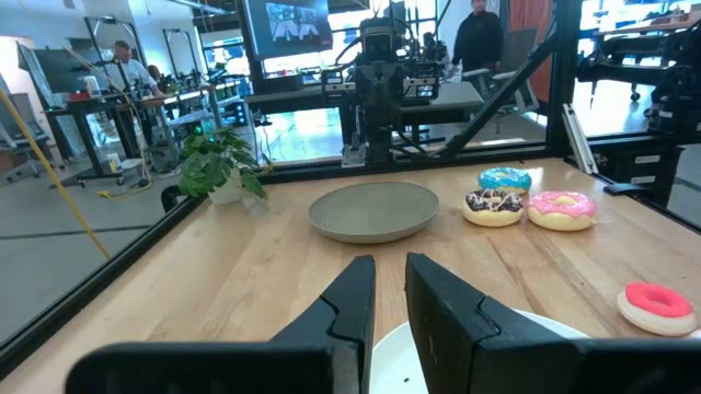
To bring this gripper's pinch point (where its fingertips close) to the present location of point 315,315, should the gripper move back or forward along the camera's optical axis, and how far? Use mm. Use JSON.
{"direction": "back", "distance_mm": 43}

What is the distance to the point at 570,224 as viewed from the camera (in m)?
0.439

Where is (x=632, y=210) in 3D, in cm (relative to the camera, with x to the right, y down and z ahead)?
(37.6, 1.4, 47.2)

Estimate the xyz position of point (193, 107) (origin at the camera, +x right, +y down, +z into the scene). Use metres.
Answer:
(-1.973, -1.143, 4.350)

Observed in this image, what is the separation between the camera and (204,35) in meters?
4.521

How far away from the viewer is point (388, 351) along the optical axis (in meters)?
0.284

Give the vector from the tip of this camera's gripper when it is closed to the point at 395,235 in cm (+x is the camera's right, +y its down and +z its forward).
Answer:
(4.5, 2.7, 35.0)

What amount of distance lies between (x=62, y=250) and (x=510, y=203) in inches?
119.02

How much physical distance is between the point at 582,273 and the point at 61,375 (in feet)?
1.673

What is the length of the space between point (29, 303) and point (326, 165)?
7.009 ft

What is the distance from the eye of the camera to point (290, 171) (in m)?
0.753

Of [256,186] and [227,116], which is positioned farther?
[227,116]

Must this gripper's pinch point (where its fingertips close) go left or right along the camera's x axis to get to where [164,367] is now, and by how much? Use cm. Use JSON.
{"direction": "left", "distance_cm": 2.9}

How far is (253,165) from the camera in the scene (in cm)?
66.6

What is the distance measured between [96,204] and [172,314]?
11.938ft

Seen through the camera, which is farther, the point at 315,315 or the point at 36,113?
the point at 36,113

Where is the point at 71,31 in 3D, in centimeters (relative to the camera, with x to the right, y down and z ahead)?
(-328.5, -197.7, 409.1)

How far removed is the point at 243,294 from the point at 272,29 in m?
1.021

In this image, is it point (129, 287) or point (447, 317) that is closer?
point (447, 317)

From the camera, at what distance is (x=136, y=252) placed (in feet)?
1.658

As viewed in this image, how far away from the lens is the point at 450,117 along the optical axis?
3.542 ft

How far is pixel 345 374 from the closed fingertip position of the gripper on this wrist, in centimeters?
6.6

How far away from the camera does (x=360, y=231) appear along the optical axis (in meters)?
0.504

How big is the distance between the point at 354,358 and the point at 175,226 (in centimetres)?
62.3

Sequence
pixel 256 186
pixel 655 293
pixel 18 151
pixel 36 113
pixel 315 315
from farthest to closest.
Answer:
pixel 18 151, pixel 36 113, pixel 256 186, pixel 655 293, pixel 315 315

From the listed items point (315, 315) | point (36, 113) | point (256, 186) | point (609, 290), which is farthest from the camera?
point (36, 113)

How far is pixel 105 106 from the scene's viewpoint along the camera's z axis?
11.906 feet
